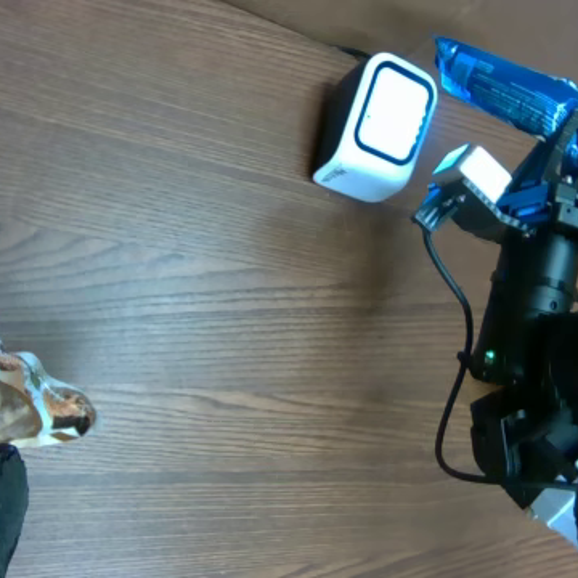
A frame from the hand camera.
Input: Which way is the blue packet from the fingertips, left or right, and how far? A rough figure will do.
Output: 7 inches right.
Input: Teleop check — nudging the hand 10 inches forward, would it still be short of the blue packet?
Output: Yep.
Input: Compute the up-down displacement of the blue packet from the gripper's pointing axis in the gripper's own frame. A rough figure will do.
Output: 1 inch up.
